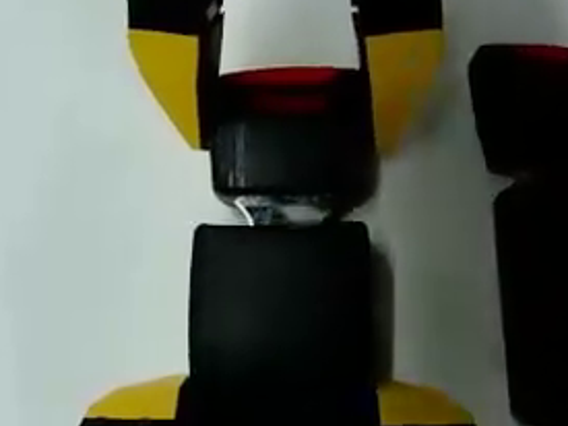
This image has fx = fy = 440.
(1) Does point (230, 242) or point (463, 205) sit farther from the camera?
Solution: Point (463, 205).
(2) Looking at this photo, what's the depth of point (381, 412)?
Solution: Approx. 8.9 cm.
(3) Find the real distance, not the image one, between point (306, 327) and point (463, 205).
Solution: Approx. 7.4 cm.
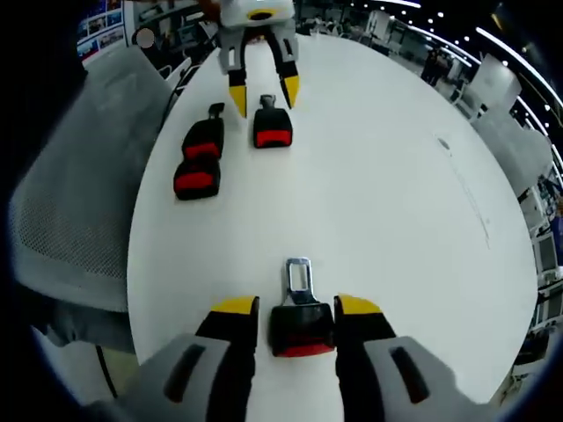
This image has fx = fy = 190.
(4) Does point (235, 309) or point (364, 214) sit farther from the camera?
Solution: Point (364, 214).
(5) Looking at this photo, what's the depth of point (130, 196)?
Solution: Approx. 20.1 cm.
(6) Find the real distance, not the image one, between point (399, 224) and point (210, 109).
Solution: Approx. 34.8 cm.
